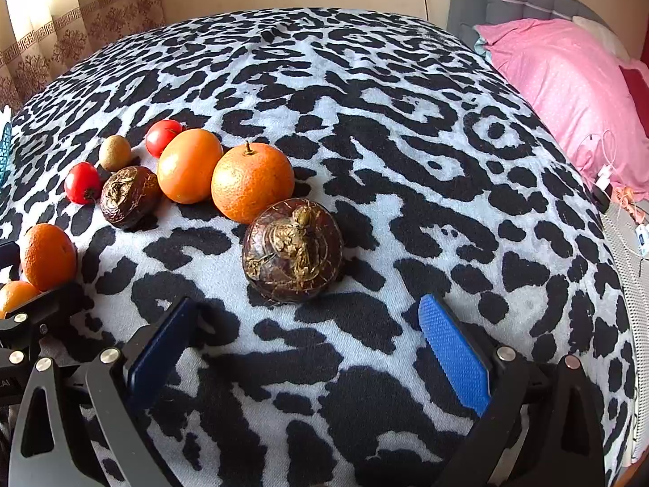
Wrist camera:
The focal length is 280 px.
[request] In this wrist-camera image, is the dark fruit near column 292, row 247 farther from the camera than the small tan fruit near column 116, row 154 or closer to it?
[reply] closer
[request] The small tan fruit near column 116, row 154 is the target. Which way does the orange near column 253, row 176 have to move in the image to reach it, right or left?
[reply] left
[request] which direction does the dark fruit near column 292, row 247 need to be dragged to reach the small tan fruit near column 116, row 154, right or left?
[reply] left
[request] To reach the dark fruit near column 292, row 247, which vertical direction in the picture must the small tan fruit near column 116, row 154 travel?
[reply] down
